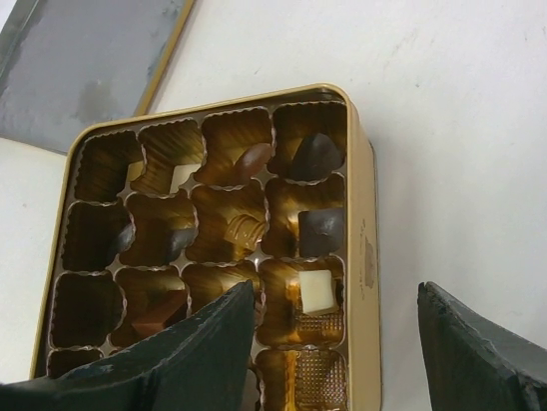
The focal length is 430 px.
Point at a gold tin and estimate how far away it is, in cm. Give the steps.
Location: (157, 199)
Edges: (48, 273), (377, 273)
Size in pixels = 377 − 48 = 329 px
Real size ≈ 18.6 cm
Depth = focal length × real size ÷ size in pixels = 430 × 18.6 ÷ 329 = 24.3 cm
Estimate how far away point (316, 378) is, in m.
0.239
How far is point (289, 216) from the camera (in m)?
0.237
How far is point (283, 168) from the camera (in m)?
0.238
